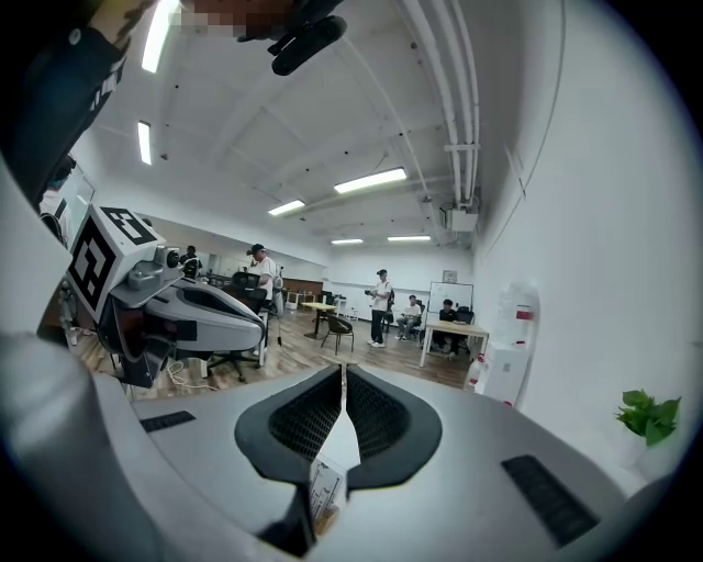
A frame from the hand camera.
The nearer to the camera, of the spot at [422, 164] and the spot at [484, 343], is the spot at [484, 343].
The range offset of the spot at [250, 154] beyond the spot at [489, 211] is 0.33 m.
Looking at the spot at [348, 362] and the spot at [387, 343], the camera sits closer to the spot at [348, 362].
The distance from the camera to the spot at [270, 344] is 2.50 m.
